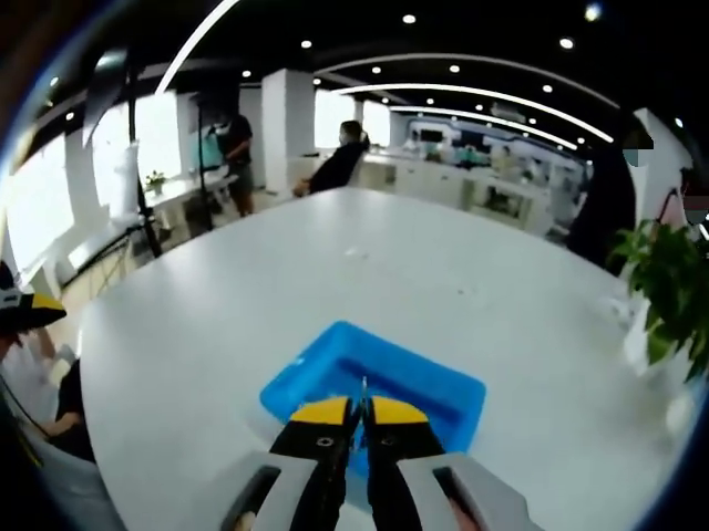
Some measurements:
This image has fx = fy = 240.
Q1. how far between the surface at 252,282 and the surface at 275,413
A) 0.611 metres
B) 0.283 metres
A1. B

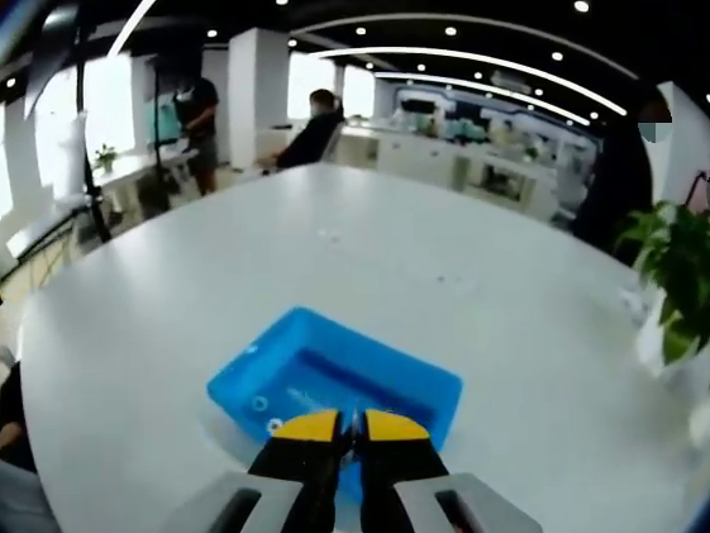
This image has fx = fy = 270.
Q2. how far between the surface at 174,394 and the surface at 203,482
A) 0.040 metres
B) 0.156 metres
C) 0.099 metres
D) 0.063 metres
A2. C

